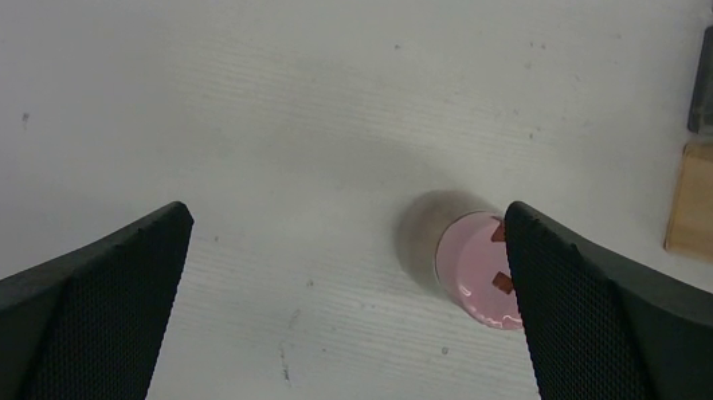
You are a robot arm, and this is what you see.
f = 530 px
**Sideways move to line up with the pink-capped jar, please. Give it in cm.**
right 4.4

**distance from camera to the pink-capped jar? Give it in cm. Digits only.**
22.9

